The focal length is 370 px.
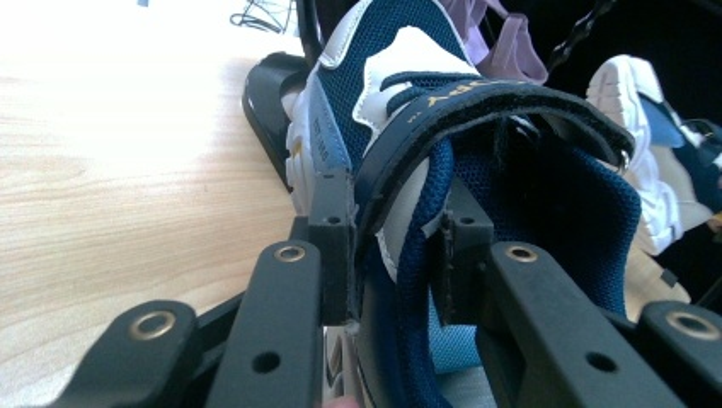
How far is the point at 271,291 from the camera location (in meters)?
0.066

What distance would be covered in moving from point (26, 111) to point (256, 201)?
16.8 centimetres

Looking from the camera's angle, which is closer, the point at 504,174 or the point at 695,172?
the point at 504,174

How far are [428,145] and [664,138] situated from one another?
424 millimetres

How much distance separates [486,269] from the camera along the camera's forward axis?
7.7 cm

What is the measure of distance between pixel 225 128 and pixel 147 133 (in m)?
0.067

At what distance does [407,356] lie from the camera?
0.287 ft

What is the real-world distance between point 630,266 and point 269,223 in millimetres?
532

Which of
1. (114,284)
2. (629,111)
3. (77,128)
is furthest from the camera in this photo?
(629,111)

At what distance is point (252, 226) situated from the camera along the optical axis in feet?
0.913

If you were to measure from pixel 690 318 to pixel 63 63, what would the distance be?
41.1cm

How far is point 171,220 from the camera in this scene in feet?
0.823

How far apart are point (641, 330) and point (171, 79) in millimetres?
398

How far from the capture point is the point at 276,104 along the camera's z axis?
379 millimetres

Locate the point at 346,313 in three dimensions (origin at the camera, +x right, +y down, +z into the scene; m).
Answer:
(-0.003, 0.026, 0.086)

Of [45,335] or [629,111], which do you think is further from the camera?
[629,111]

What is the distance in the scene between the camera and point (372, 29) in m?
0.162

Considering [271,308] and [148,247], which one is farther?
[148,247]

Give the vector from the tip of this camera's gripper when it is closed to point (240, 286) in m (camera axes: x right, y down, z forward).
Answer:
(-0.083, 0.059, 0.134)

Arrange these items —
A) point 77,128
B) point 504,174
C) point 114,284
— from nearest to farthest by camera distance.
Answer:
point 504,174, point 114,284, point 77,128

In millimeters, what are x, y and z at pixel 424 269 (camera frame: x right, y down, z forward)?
(15, 16, 90)

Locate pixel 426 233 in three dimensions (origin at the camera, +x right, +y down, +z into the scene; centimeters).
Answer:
(1.6, 0.7, 8.9)

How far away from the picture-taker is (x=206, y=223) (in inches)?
10.30

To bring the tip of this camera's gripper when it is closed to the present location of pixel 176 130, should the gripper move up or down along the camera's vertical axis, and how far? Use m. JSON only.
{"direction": "up", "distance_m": 0.058}

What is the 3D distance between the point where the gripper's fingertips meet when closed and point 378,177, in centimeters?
1.5

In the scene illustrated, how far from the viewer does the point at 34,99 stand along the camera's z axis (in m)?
0.268

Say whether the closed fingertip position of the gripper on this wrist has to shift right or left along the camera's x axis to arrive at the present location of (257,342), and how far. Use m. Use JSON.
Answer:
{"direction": "left", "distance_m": 0.020}
